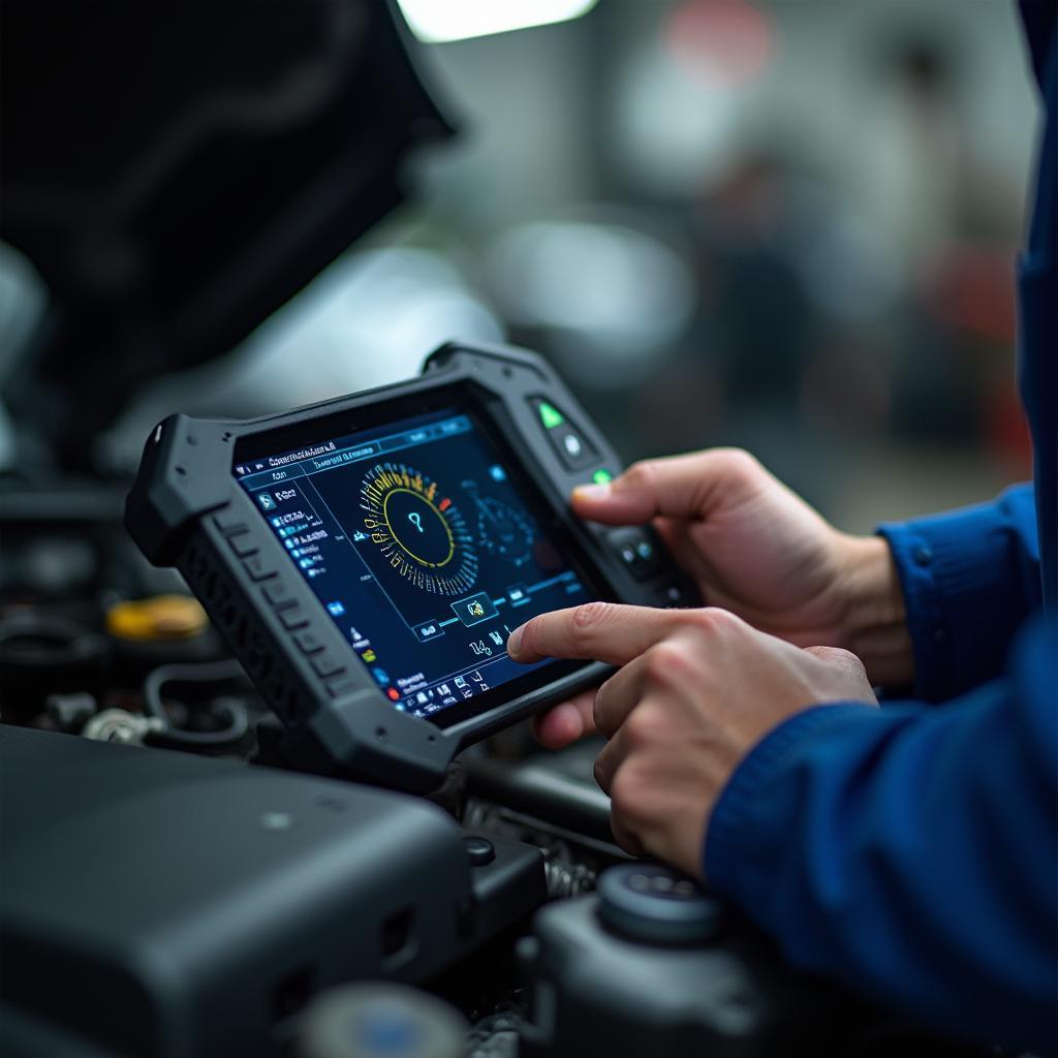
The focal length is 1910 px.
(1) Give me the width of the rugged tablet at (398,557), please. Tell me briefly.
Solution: The real width of the rugged tablet at (398,557) is roughly 259 mm.
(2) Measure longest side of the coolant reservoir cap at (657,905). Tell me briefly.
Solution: The overall length of the coolant reservoir cap at (657,905) works out to 53 mm.
